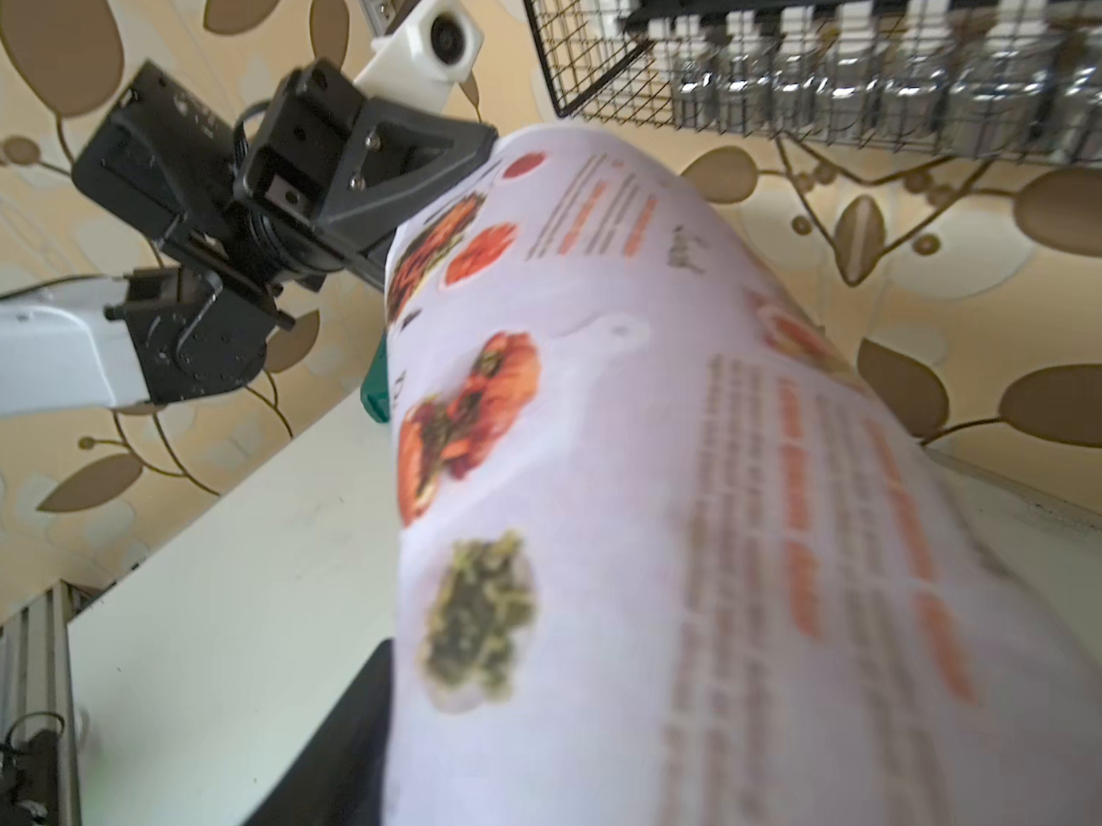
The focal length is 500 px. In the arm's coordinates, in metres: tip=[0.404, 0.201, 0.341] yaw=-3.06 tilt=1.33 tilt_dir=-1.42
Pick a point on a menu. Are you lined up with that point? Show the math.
Menu: at (591, 334)
Spot straight below the gripper: below the picture
Gap right in the picture ≈ 0.027 m
Gap up in the picture ≈ 0.030 m
Picture right, in the arm's axes = (cos(yaw), sin(yaw)) = (cos(-3.06), sin(-3.06)) = (-0.997, -0.082)
Picture up, in the arm's axes = (-sin(yaw), cos(yaw)) = (0.082, -0.997)
Move = gap right · picture right + gap up · picture up = 0.027 · (-0.997, -0.082) + 0.030 · (0.082, -0.997) = (-0.024, -0.032) m
Target = tip + move = (0.404, 0.201) + (-0.024, -0.032) = (0.380, 0.169) m
Distance to move = √((-0.024)² + (-0.032)²) = 0.040 m
Lined up (within 0.02 m)? 0.040 ≥ 0.02, so no
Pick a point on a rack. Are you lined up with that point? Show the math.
Rack: at (995, 54)
Spot straight below the gripper: below the picture
Gap right in the picture ≈ 0.173 m
Gap up in the picture ≈ 0.156 m
Picture right, in the arm's axes = (cos(yaw), sin(yaw)) = (cos(-3.06), sin(-3.06)) = (-0.997, -0.082)
Picture up, in the arm's axes = (-sin(yaw), cos(yaw)) = (0.082, -0.997)
Move = gap right · picture right + gap up · picture up = 0.173 · (-0.997, -0.082) + 0.156 · (0.082, -0.997) = (-0.160, -0.170) m
Target = tip + move = (0.404, 0.201) + (-0.160, -0.170) = (0.244, 0.031) m
Distance to move = √((-0.160)² + (-0.170)²) = 0.233 m
Lined up (within 0.02 m)? 0.233 ≥ 0.02, so no
